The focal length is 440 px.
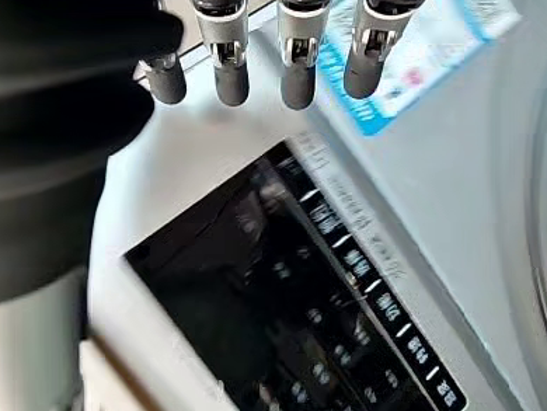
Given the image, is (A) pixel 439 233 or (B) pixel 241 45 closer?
(B) pixel 241 45

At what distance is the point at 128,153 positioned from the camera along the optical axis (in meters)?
0.196

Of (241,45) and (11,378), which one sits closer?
(11,378)

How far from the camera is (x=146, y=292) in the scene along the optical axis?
196 mm

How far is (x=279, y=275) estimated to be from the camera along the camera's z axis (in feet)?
0.710

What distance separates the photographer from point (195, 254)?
0.203 meters

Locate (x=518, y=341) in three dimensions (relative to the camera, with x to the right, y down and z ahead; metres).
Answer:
(0.144, 0.080, 0.269)

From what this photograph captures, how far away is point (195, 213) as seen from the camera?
203mm

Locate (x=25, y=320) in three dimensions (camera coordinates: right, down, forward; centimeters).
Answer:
(-4.0, 1.9, 7.2)

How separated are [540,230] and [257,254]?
0.595 ft

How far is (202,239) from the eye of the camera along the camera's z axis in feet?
0.670

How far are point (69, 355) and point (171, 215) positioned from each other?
0.117 m

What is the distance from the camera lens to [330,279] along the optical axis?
22.6cm

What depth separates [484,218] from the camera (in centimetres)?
26.0

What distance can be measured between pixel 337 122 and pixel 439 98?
0.066m

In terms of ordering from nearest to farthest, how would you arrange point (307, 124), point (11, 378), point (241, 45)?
point (11, 378) → point (241, 45) → point (307, 124)

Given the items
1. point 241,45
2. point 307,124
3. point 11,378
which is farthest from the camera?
point 307,124

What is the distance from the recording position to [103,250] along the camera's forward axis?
19.3cm

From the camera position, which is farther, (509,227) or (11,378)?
(509,227)

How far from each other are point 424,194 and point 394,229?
2.7 cm

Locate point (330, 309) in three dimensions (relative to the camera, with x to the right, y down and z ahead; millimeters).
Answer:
(29, 52, 226)

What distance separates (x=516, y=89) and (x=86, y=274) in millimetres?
272

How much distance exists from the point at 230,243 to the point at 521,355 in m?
0.190
